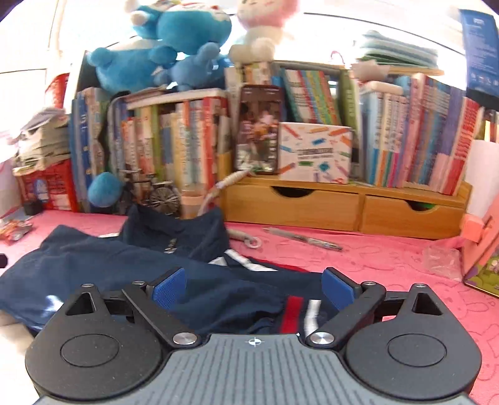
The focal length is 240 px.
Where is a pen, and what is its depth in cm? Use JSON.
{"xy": [316, 242], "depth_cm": 36.2}
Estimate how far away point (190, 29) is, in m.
0.317
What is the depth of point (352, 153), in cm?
39.2
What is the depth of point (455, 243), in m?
0.320
